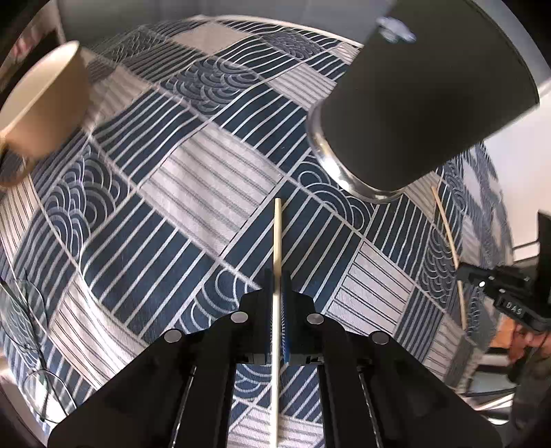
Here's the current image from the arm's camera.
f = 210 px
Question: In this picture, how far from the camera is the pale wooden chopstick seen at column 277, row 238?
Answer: 5.4 in

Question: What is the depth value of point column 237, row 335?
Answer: 2.7 in

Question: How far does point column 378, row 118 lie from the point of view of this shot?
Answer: 4.3 in

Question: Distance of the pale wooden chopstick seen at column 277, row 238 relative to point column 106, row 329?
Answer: 5.3 in

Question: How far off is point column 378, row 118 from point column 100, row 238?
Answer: 7.7 in

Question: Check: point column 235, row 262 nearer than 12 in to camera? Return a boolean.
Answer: true

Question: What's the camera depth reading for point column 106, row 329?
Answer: 3.6 in

